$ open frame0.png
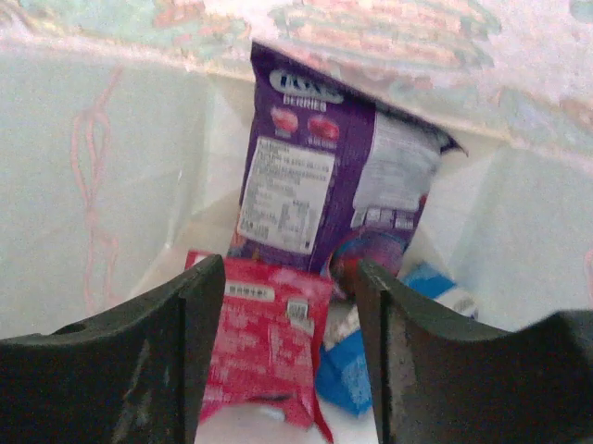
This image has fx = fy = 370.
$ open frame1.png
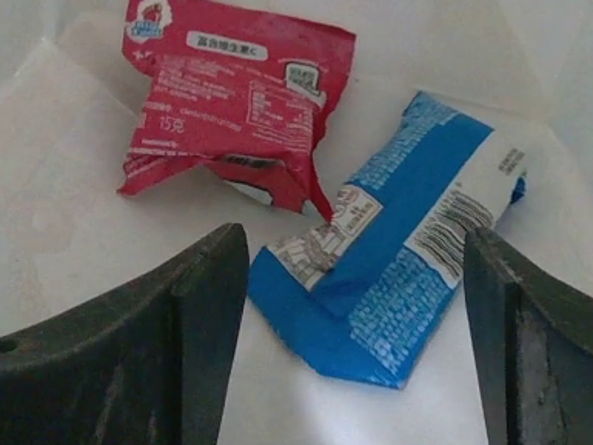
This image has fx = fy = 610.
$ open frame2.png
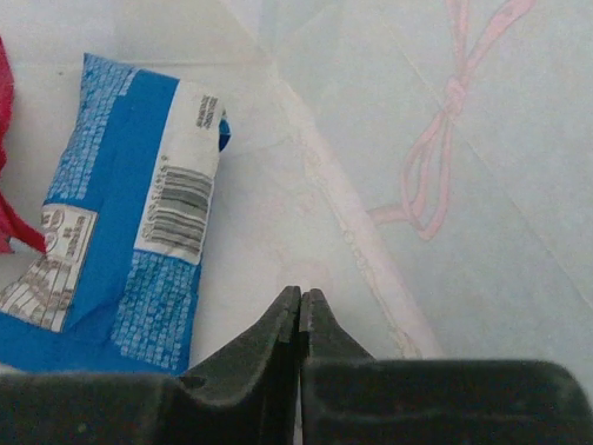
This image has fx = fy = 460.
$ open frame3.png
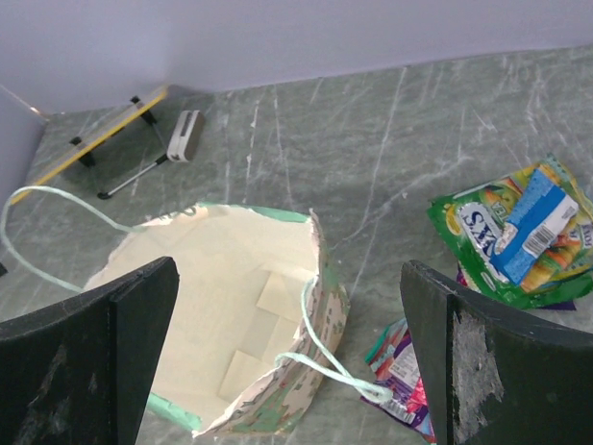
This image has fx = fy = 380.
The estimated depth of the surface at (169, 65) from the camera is 71.1 centimeters.
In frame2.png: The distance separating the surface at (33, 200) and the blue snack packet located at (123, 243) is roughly 4.5 centimeters.
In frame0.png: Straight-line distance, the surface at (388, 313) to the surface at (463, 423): 3.7 centimeters.
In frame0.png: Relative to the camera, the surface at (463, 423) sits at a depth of 5.8 centimeters.
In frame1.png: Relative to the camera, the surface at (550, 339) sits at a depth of 7.7 centimeters.
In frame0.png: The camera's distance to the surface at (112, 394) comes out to 6.1 centimeters.
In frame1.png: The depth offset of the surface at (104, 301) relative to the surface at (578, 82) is -18.6 centimeters.
